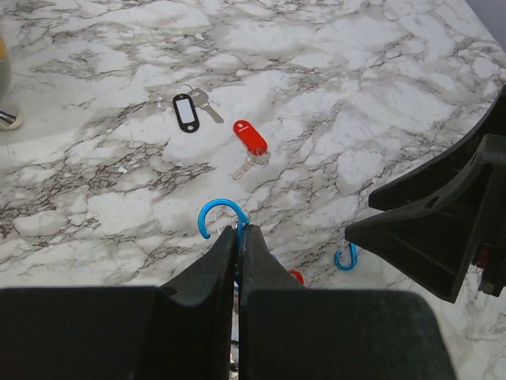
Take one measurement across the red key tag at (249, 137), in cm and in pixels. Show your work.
Actual span ≈ 4.9 cm
Endpoints: (236, 121), (263, 153)
Span in the image = √((263 − 236)² + (153 − 121)²) = 42 px
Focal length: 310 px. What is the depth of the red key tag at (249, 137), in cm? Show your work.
Distance = focal length × actual span / span in the image = 310 × 4.9 / 42 = 36.2 cm
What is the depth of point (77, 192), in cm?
28.8
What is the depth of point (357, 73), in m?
0.429
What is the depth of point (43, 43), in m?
0.339
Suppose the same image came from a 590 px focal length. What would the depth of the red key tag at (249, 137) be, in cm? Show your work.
Distance = focal length × actual span / span in the image = 590 × 4.9 / 42 = 68.8 cm
